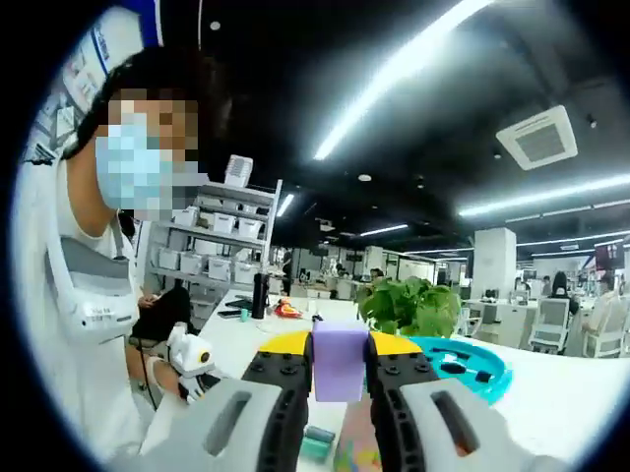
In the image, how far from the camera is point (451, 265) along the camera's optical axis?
5.20m

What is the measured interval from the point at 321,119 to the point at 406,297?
2417 mm

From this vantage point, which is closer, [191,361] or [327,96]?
[191,361]

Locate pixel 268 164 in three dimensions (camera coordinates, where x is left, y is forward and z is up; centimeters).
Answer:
(117.9, 348.6, 140.0)

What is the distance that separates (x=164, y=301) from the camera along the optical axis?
3.103ft

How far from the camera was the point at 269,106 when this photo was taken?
2.09 meters

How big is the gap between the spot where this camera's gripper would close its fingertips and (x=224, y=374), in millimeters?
333

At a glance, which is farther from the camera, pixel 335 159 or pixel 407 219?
pixel 407 219

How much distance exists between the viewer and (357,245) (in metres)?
6.36

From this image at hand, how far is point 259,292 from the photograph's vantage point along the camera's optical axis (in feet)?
3.10

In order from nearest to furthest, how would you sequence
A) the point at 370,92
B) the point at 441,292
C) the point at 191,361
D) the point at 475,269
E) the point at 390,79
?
1. the point at 191,361
2. the point at 441,292
3. the point at 390,79
4. the point at 370,92
5. the point at 475,269

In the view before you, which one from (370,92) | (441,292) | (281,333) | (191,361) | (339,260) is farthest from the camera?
(339,260)

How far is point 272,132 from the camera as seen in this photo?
2.60 metres

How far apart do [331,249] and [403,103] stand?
17.149 ft

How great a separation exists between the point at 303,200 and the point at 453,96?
3.94m

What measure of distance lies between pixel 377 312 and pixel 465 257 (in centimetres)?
561.9

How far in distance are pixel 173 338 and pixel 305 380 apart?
1.072 feet

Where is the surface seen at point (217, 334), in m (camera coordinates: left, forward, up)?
(0.413, 0.601, -0.336)

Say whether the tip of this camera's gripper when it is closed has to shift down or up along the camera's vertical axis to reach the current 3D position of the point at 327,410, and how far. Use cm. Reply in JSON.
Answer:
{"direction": "down", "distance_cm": 29.1}

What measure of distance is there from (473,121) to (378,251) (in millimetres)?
4872

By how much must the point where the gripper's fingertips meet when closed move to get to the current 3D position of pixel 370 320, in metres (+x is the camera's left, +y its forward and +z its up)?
(-0.122, 0.551, -0.222)

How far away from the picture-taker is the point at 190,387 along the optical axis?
206 mm

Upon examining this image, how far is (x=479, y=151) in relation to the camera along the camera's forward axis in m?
2.02

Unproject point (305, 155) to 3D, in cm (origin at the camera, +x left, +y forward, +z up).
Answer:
(43.5, 312.9, 137.7)

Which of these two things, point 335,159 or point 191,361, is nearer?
point 191,361

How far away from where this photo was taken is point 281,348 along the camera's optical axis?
3.25 inches

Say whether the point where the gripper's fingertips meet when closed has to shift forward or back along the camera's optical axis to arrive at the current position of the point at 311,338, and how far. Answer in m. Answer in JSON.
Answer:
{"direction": "back", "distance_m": 0.024}
